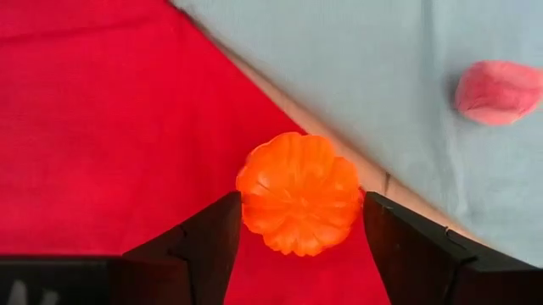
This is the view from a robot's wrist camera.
What's the grasp width for the orange?
A) 8.1 cm
B) 4.8 cm
B
Quick one: depth of the orange?
A) 10.2 cm
B) 18.9 cm
A
